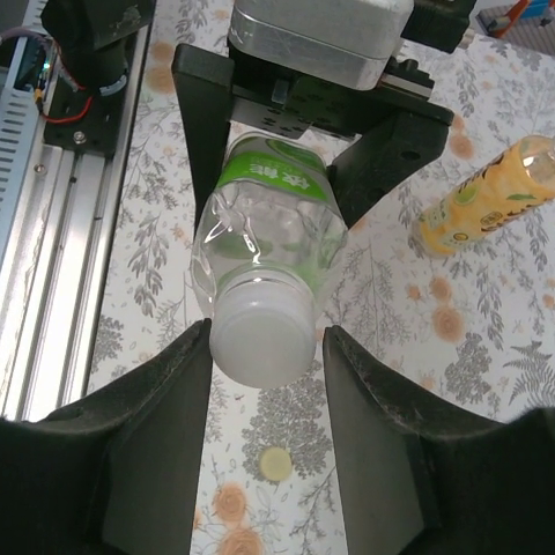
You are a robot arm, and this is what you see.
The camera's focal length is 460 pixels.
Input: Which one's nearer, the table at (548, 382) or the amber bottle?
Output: The amber bottle.
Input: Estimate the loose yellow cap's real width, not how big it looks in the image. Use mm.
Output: Approx. 30 mm.
